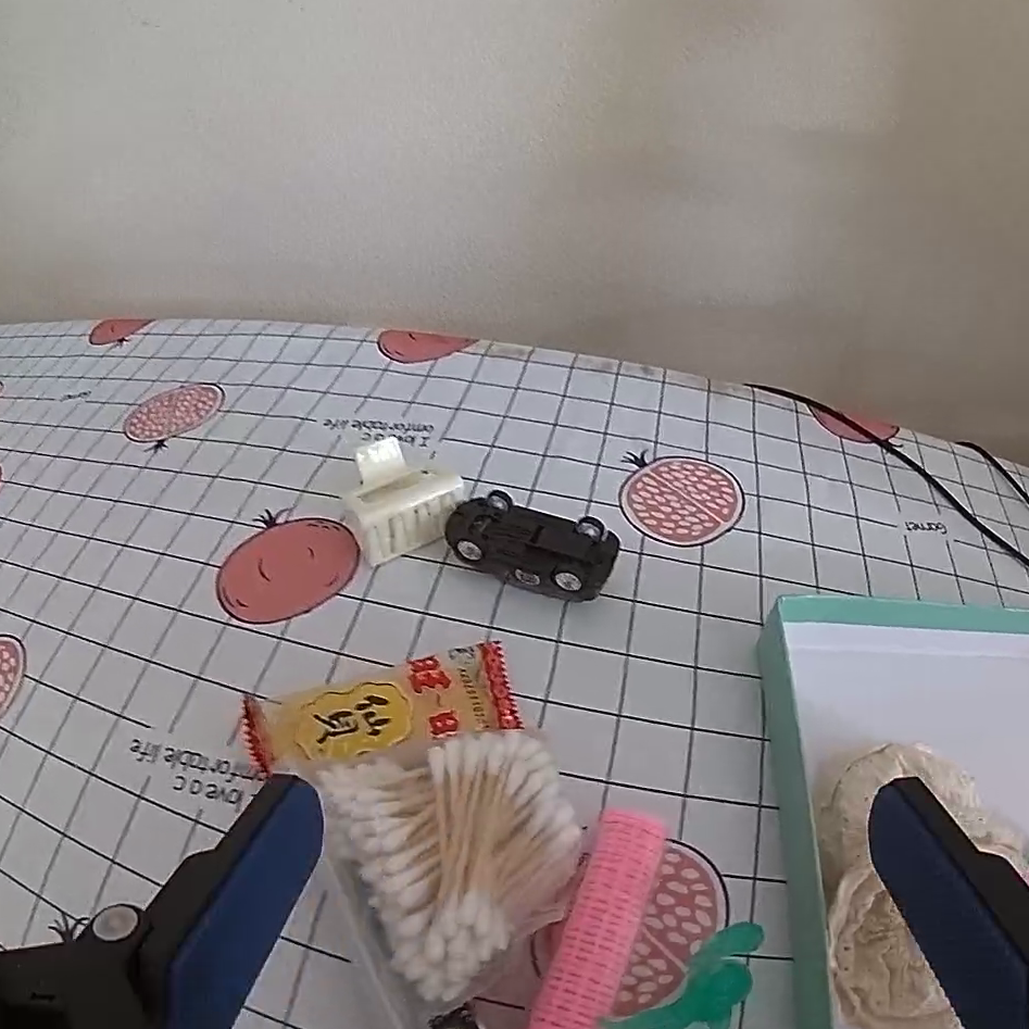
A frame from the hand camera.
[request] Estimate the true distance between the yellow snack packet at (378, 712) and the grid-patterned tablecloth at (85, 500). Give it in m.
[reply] 0.258
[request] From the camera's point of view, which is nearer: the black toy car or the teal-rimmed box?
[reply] teal-rimmed box
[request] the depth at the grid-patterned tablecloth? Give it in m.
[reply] 0.306
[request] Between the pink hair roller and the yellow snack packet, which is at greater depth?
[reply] yellow snack packet
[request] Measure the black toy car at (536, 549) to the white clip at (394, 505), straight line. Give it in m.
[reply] 0.065
